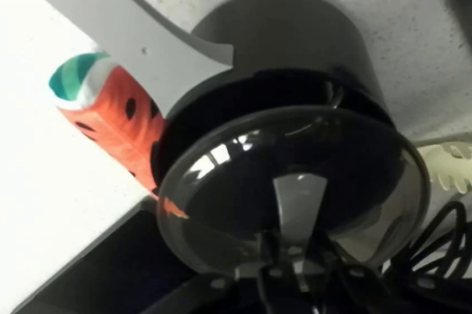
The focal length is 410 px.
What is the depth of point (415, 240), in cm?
35.3
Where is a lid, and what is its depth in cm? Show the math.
Pixel: (296, 161)
Endpoints: (159, 196), (428, 181)
Span in pixels = √((428 − 159)² + (196 − 181)²) = 269 px
True span ≈ 10.7 cm
Depth = focal length × true span / span in pixels = 410 × 10.7 / 269 = 16.3 cm
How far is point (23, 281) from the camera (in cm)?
48.8
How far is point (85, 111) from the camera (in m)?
0.194
